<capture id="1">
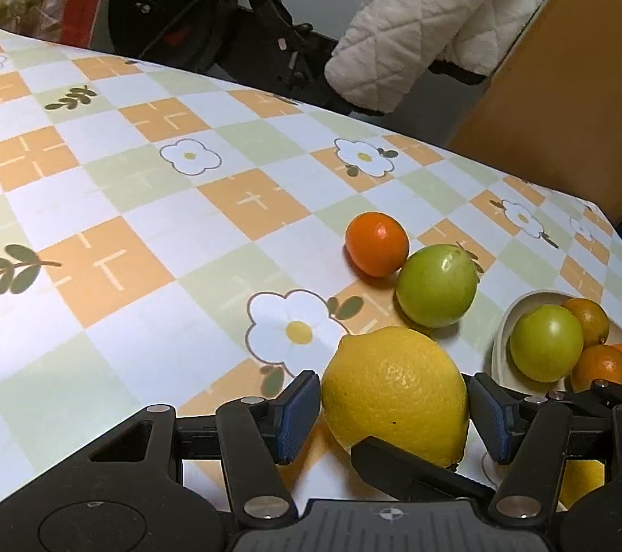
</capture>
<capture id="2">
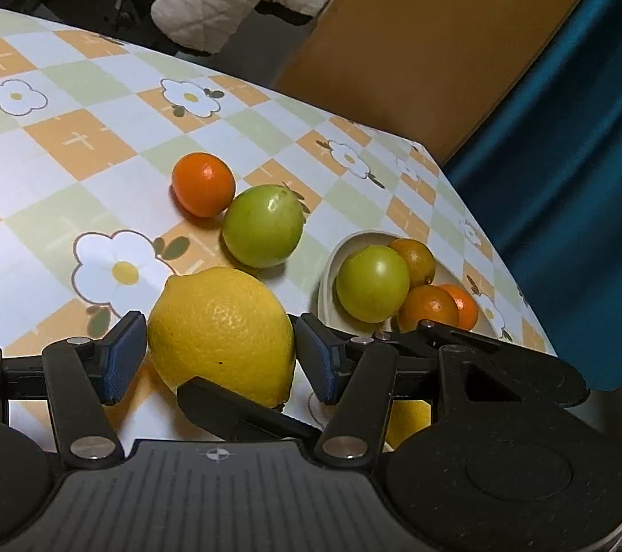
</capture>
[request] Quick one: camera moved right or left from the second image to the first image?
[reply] left
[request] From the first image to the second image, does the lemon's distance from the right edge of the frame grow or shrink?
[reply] grow
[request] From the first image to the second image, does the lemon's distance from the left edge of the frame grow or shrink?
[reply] shrink
